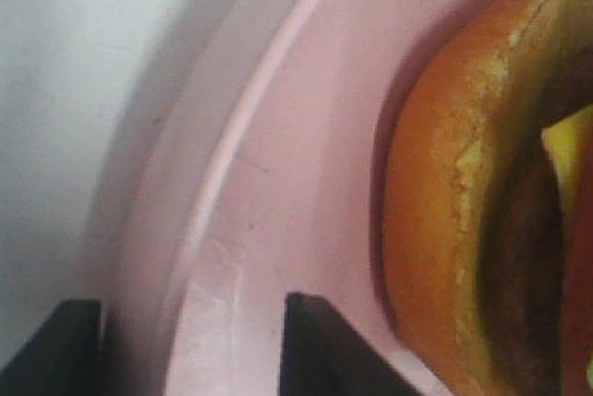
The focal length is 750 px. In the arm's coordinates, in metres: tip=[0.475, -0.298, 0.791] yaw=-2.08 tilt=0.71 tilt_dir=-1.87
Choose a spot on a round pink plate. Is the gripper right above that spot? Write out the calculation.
Round pink plate: at (312, 113)
Going straight down, the gripper lands at: (82, 291)
Error right in the image ≈ 0.048 m
Error up in the image ≈ 0.030 m
Image right, in the arm's axes = (cos(yaw), sin(yaw)) = (cos(-2.08), sin(-2.08)) = (-0.487, -0.873)
Image up, in the arm's axes = (-sin(yaw), cos(yaw)) = (0.873, -0.487)
Move = error right × image right + error up × image up = 0.048 × (-0.487, -0.873) + 0.030 × (0.873, -0.487) = (0.003, -0.057) m
New position = tip + move = (0.475, -0.298) + (0.003, -0.057) = (0.478, -0.355) m
Length of the move = √(0.003² + (-0.057)²) = 0.057 m
Lined up (within 0.02 m)? 0.057 ≥ 0.02, so no
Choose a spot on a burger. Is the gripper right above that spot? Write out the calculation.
Burger: at (530, 217)
Going straight down, the gripper lands at: (82, 291)
Error right in the image ≈ 0.072 m
Error up in the image ≈ 0.013 m
Image right, in the arm's axes = (cos(yaw), sin(yaw)) = (cos(-2.08), sin(-2.08)) = (-0.487, -0.873)
Image up, in the arm's axes = (-sin(yaw), cos(yaw)) = (0.873, -0.487)
Move = error right × image right + error up × image up = 0.072 × (-0.487, -0.873) + 0.013 × (0.873, -0.487) = (-0.024, -0.069) m
New position = tip + move = (0.475, -0.298) + (-0.024, -0.069) = (0.451, -0.367) m
Length of the move = √((-0.024)² + (-0.069)²) = 0.073 m
Lined up (within 0.02 m)? 0.073 ≥ 0.02, so no
